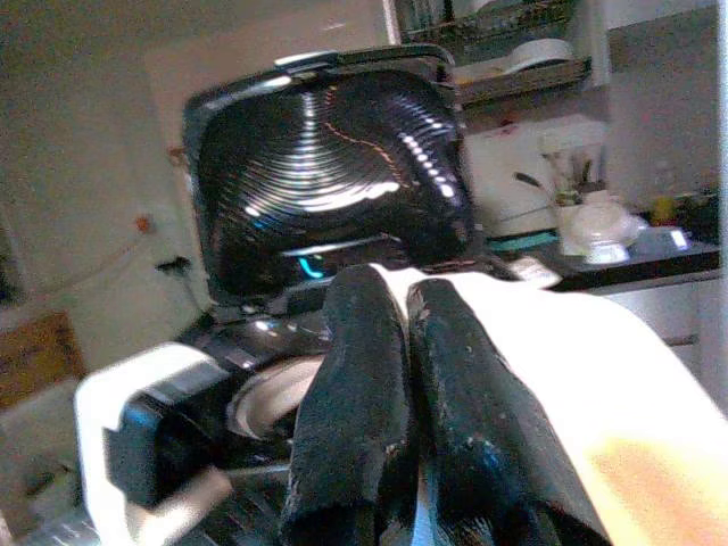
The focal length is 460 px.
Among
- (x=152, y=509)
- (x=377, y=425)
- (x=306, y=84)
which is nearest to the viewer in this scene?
(x=377, y=425)

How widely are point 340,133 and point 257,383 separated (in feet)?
1.460

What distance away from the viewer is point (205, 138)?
76.9cm

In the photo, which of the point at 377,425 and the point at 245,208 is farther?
the point at 245,208

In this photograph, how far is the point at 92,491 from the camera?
5.89 inches

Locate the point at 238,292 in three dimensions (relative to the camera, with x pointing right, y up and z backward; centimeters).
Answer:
(-22.1, -4.4, -80.9)

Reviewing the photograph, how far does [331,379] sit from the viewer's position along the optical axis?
2.55 inches

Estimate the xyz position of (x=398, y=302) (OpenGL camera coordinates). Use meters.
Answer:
(0.006, -0.006, -0.087)

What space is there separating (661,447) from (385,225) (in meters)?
0.669

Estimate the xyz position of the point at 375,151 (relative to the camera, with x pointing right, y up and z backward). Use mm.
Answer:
(19, 186, -738)

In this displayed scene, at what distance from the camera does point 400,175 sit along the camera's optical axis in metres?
0.738

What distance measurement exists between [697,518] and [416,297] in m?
0.061

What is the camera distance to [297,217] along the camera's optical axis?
76.2 cm

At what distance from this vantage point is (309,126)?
0.739 m

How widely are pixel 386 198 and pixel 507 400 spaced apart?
27.40 inches

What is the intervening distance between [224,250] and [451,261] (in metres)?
0.386

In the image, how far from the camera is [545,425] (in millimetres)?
61

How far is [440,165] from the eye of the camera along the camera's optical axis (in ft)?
2.396

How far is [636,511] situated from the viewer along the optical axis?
0.082 metres

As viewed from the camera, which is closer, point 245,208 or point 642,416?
point 642,416

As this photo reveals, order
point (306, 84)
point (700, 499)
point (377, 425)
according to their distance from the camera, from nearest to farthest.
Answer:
point (377, 425) < point (700, 499) < point (306, 84)

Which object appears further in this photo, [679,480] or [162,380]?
[162,380]

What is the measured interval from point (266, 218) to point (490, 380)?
735 millimetres
